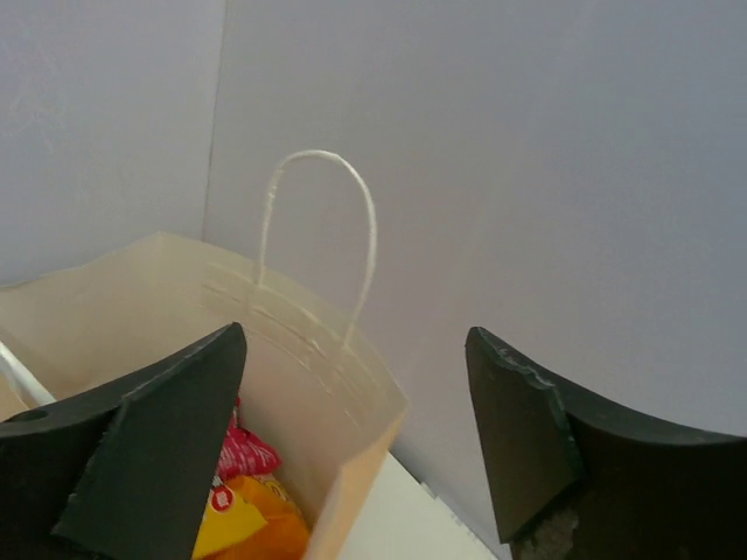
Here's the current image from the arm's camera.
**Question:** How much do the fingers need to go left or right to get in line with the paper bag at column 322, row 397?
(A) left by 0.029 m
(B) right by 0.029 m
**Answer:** (A)

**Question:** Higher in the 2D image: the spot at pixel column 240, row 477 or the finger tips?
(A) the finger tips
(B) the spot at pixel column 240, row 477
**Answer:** (A)

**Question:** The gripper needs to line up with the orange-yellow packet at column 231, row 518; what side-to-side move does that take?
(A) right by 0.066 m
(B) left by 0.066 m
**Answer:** (B)

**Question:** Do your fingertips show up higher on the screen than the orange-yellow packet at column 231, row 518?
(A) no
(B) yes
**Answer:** (B)

